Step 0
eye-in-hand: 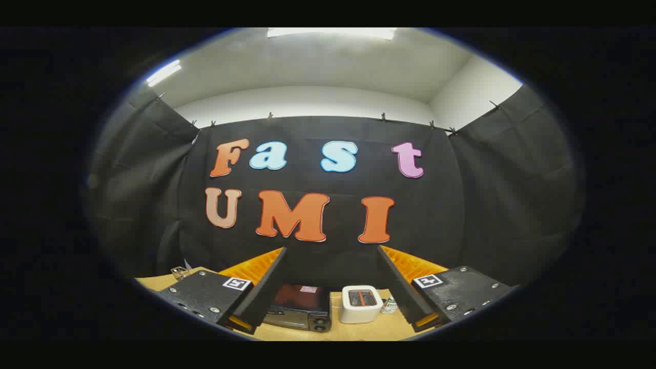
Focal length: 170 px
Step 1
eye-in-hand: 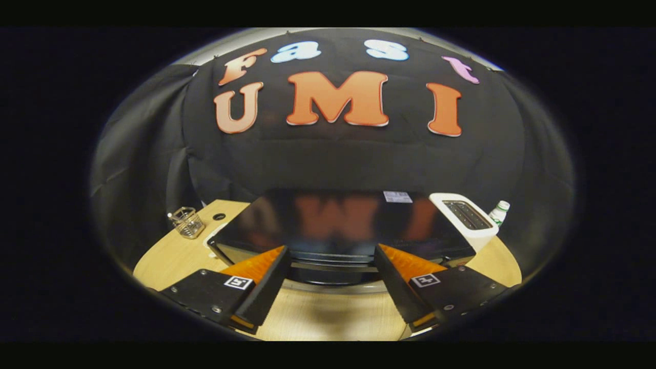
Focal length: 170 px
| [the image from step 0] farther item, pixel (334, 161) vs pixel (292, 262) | pixel (334, 161) |
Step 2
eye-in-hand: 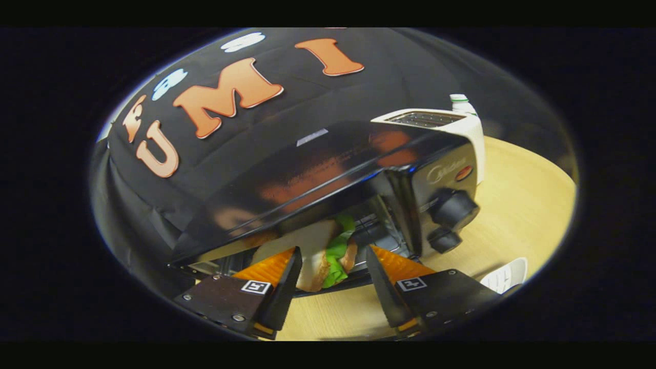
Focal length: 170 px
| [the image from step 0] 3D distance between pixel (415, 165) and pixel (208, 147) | 1.35m |
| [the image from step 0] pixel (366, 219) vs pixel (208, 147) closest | pixel (366, 219) |
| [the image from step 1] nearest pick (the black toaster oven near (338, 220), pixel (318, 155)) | the black toaster oven near (338, 220) |
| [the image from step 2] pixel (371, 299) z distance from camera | 0.18m |
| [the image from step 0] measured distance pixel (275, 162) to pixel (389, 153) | 0.62m |
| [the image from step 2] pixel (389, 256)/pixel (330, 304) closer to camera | pixel (389, 256) |
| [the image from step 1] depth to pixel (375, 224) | 0.23m |
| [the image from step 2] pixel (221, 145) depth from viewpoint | 0.47m |
